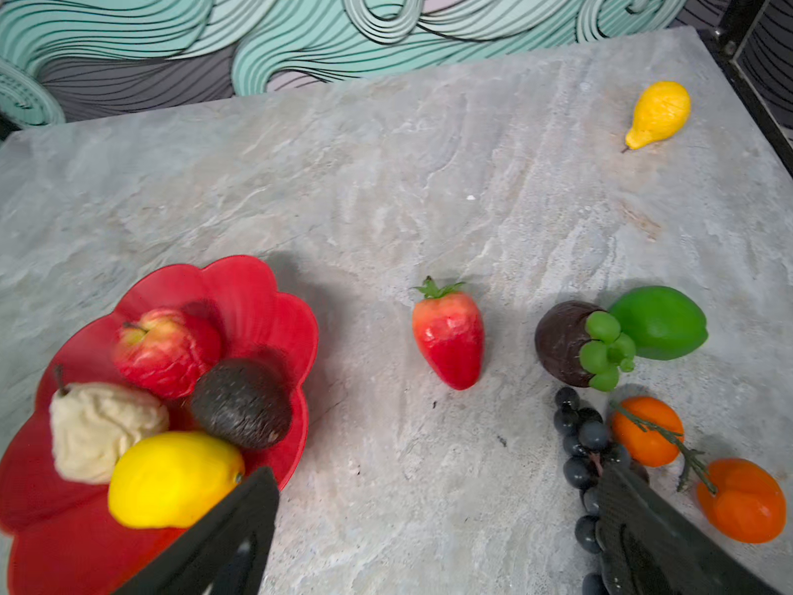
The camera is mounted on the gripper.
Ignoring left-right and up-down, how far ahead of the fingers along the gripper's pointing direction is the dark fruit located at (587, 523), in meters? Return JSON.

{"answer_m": 0.062}

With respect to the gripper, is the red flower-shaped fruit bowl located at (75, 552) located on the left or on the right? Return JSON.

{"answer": "left"}

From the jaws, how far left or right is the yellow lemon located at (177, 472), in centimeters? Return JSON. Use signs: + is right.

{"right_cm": -17.0}

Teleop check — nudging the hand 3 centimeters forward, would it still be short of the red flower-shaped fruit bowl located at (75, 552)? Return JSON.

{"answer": true}

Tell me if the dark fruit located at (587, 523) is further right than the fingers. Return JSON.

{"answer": true}

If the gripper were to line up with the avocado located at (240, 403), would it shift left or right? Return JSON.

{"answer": "left"}

